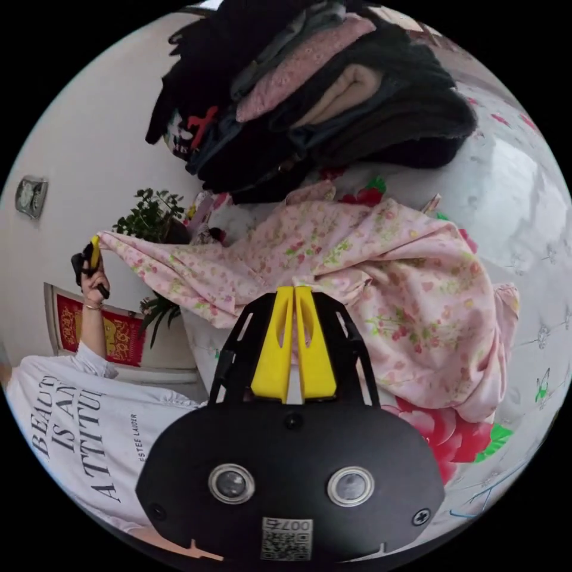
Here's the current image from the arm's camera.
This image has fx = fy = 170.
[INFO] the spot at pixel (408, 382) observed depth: 15 centimeters
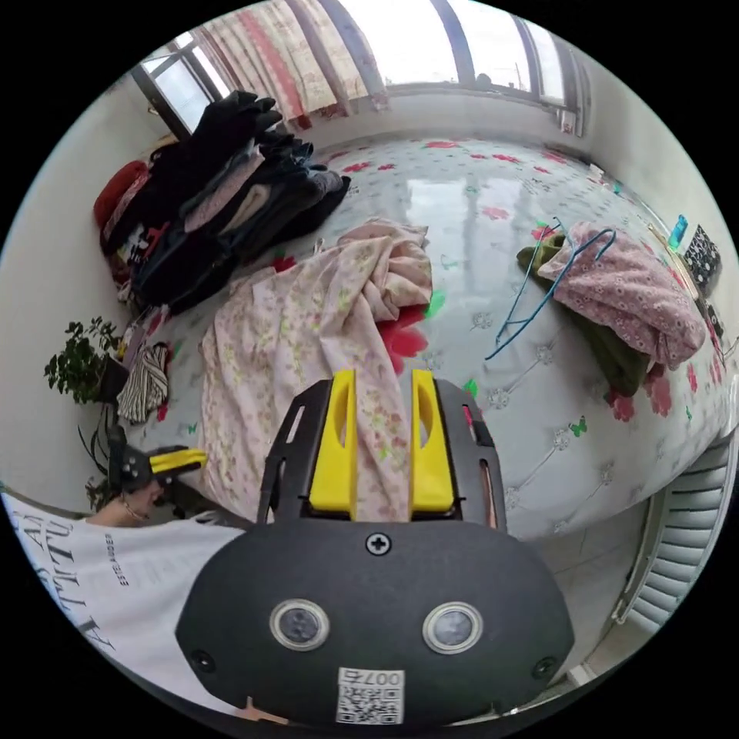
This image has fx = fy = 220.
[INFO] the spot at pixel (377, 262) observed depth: 37 centimeters
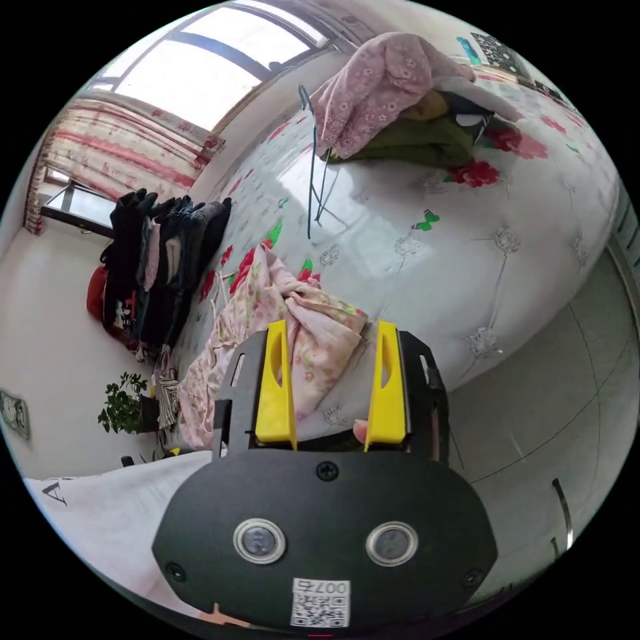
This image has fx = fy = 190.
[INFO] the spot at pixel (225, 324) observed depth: 41 centimeters
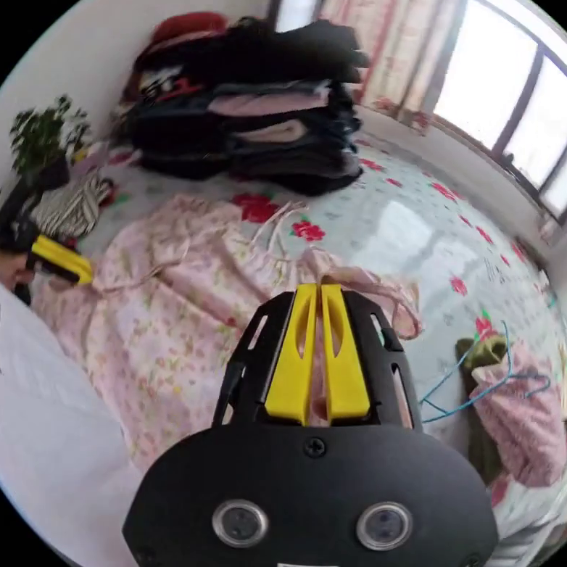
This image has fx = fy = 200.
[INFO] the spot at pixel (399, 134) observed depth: 110 centimeters
